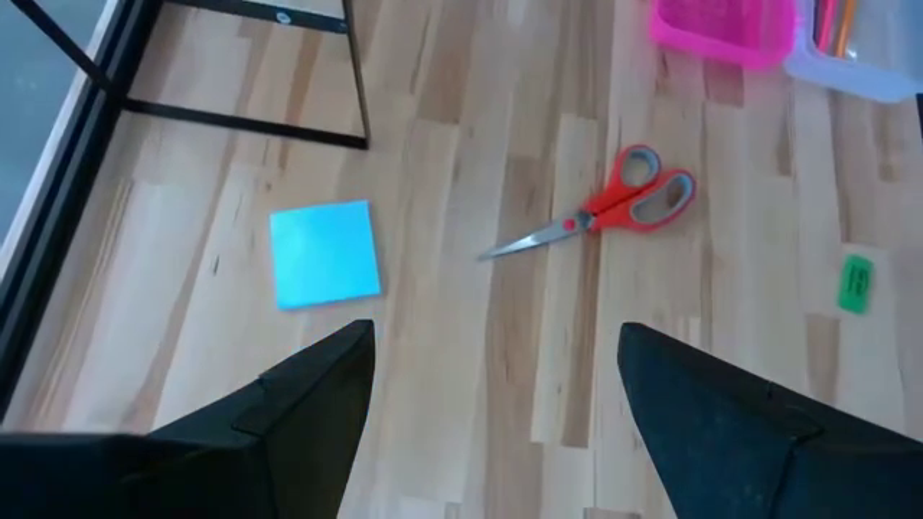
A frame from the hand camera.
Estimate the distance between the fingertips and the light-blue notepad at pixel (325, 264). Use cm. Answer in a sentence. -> From the fingertips, the distance to the light-blue notepad at pixel (325, 264) comes to 28.1 cm.
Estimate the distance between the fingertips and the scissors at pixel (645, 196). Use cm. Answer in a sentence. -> From the fingertips, the distance to the scissors at pixel (645, 196) comes to 33.4 cm.
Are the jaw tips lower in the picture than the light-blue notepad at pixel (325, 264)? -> Yes.
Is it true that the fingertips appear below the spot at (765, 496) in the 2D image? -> No.
